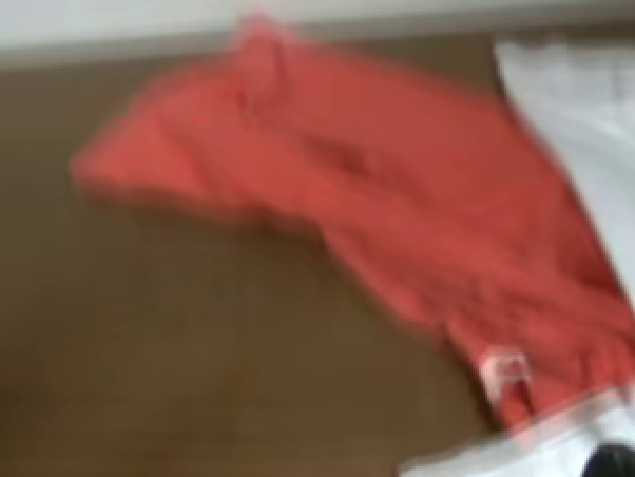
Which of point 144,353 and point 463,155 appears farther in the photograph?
point 463,155

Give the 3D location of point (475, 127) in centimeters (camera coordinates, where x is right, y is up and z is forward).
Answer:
(10.8, 7.7, 48.1)

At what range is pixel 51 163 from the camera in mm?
477

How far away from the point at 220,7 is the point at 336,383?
0.391 metres

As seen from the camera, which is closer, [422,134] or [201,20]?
[422,134]

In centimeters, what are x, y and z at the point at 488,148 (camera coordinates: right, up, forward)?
(11.1, 5.9, 45.8)

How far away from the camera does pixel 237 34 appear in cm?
59.1

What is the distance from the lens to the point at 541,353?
332 mm

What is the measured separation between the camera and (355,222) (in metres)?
0.395

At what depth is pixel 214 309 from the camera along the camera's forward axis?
373 millimetres

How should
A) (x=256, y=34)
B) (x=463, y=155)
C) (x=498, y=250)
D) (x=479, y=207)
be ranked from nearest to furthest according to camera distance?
(x=498, y=250)
(x=479, y=207)
(x=463, y=155)
(x=256, y=34)

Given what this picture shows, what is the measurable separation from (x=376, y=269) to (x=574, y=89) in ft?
0.773

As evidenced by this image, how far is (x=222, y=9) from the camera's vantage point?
0.599 meters

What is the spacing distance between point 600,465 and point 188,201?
14.54 inches

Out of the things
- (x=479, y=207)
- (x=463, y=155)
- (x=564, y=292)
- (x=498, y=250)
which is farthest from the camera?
(x=463, y=155)

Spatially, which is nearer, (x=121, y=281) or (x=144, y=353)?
(x=144, y=353)

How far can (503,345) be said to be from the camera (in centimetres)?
34.0

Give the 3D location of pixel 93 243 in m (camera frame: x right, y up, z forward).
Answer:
(-0.139, -0.003, 0.413)

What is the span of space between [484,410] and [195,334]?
14.8 centimetres

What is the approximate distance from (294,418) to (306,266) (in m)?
0.099

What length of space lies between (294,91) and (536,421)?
1.011ft

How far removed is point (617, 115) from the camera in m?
0.486

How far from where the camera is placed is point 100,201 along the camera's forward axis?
1.459ft
